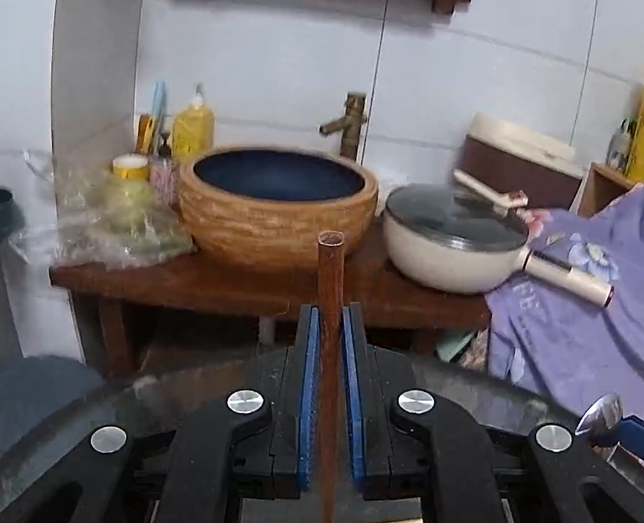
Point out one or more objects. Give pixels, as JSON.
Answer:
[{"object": "long brown wooden chopstick", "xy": [330, 367]}]

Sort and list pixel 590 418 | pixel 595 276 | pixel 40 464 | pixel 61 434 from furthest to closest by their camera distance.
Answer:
1. pixel 595 276
2. pixel 61 434
3. pixel 40 464
4. pixel 590 418

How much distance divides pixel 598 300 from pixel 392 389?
76.4 cm

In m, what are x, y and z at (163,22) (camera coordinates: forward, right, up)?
(0.911, -0.390, 0.566)

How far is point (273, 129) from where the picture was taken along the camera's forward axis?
1.05 meters

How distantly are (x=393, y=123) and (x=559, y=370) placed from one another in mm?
698

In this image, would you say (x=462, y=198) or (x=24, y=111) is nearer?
(x=24, y=111)

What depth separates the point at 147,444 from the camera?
7.3 centimetres

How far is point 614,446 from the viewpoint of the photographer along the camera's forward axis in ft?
0.53

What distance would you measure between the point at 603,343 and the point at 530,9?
0.84 m

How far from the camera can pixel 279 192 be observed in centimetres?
96.4

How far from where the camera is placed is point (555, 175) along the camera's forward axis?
882mm

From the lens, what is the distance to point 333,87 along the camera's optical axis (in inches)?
39.82

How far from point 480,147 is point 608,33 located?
60.0 cm

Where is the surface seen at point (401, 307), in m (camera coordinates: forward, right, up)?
(0.747, 0.135, -0.079)

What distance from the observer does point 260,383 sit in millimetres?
90

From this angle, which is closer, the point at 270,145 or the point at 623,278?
the point at 623,278

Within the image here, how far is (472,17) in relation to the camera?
93.5cm
